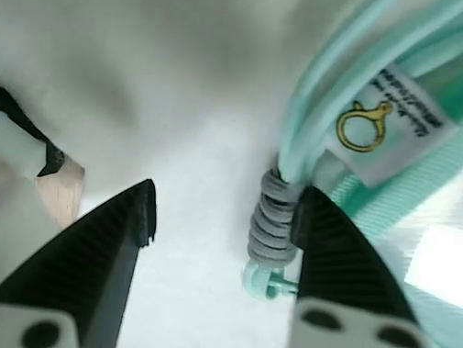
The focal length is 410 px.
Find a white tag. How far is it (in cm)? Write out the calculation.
Pixel: (390, 123)
Edge pixels: (349, 168), (424, 92)
Apparent span = √((424 − 349)² + (168 − 92)²) = 107 px
Real span ≈ 3.1 cm
Depth = focal length × real span ÷ apparent span = 410 × 3.1 ÷ 107 = 11.9 cm
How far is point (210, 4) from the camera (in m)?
0.12
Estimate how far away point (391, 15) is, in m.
0.12
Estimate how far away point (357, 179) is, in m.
0.14
